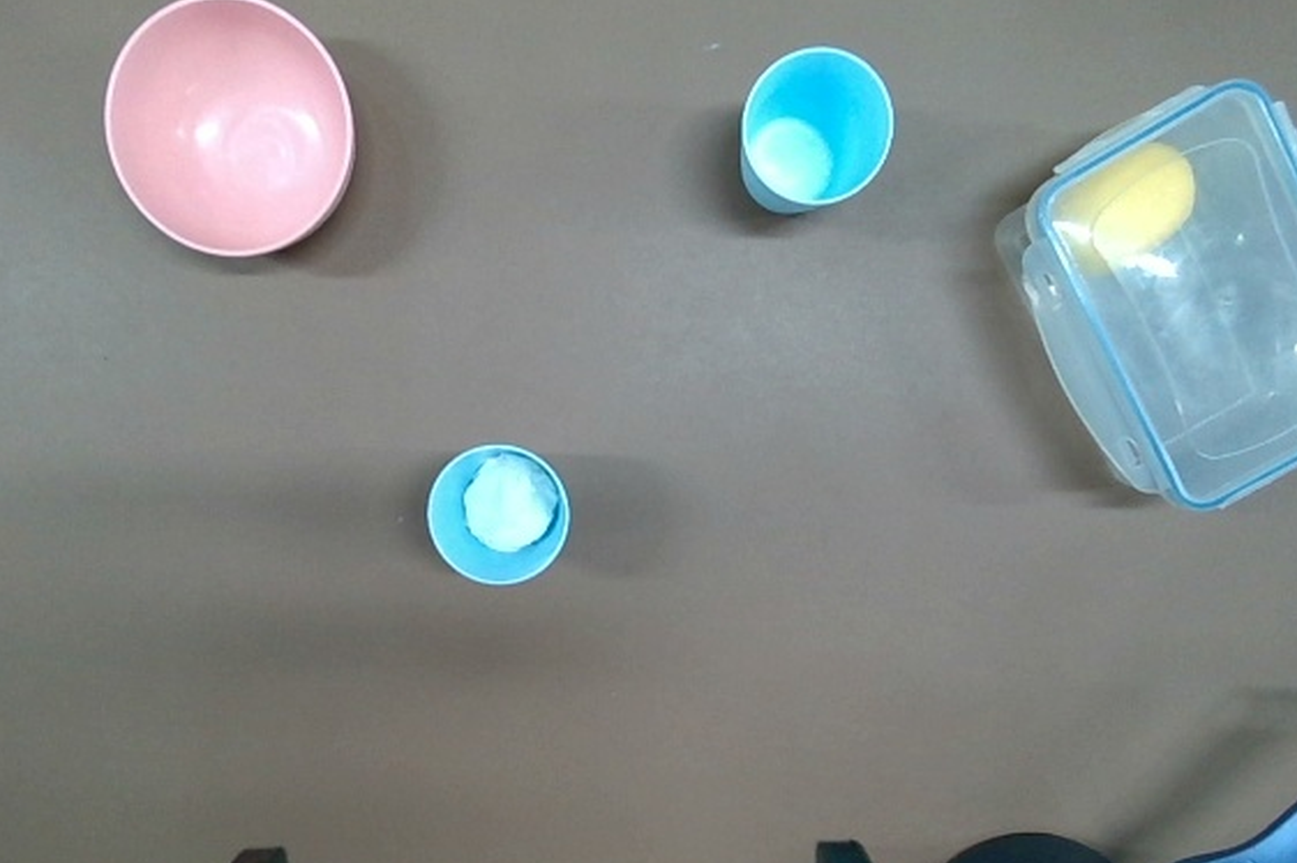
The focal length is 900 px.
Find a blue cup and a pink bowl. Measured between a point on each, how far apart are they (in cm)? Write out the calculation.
Blue cup: at (818, 111), depth ≈ 50.3 cm
Pink bowl: at (227, 100), depth ≈ 51.2 cm
Offset in the image plane ≈ 33.9 cm
Depth offset = 51.2 − 50.3 = 0.9 cm
Total distance = √(offset in the image plane² + depth offset²) = √(33.9² + 0.9²) = 33.9 cm
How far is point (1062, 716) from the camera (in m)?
0.58
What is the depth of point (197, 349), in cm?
54.9
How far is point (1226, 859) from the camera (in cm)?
51.0
